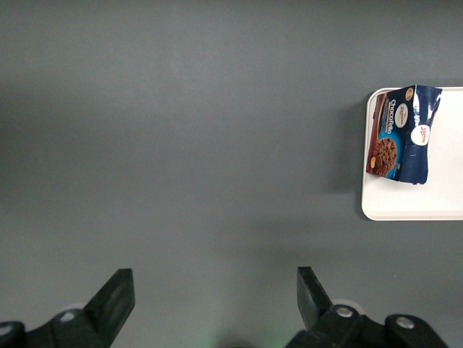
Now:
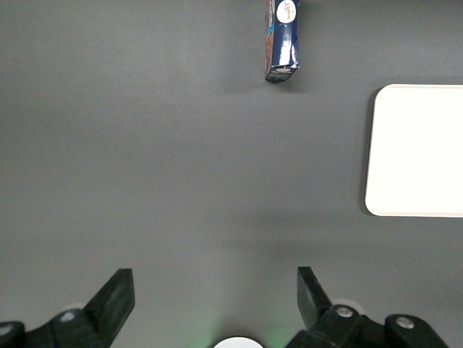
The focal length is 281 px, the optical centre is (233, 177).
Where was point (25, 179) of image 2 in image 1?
out of view
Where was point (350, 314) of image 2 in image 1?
on the gripper
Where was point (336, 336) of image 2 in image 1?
on the gripper
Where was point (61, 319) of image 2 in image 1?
on the gripper
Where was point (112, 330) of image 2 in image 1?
on the gripper
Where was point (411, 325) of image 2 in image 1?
on the gripper
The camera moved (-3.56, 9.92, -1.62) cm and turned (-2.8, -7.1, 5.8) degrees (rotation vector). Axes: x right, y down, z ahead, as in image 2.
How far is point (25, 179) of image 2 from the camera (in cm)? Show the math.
Same point in image 1: out of view, so can't triangulate
Depth by eye ≈ 57.4 cm
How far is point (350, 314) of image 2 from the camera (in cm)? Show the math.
Same point in image 1: it moves with the camera, so can't triangulate
Depth by eye ≈ 10.2 cm
